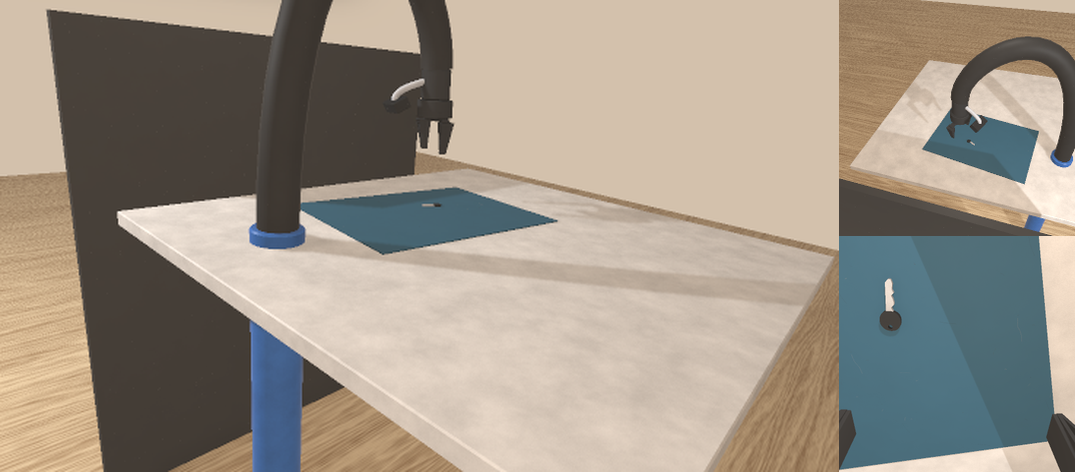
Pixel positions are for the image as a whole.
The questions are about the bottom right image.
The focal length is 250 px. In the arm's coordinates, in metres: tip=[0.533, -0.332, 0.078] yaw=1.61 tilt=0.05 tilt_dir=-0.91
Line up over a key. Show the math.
Key: at (889, 312)
Where the gripper would land: (959, 328)
Error right in the picture ≈ -0.060 m
Error up in the picture ≈ 0.012 m
Picture right, in the arm's axes = (cos(yaw), sin(yaw)) = (cos(1.61), sin(1.61)) = (-0.039, 0.999)
Picture up, in the arm's axes = (-sin(yaw), cos(yaw)) = (-0.999, -0.039)
Move = error right × picture right + error up × picture up = -0.060 × (-0.039, 0.999) + 0.012 × (-0.999, -0.039) = (-0.010, -0.060) m
Goal = tip + move = (0.533, -0.332) + (-0.010, -0.060) = (0.523, -0.392) m
Length of the move = √((-0.010)² + (-0.060)²) = 0.061 m
Lined up already (within 0.02 m)? 0.061 ≥ 0.02, so no
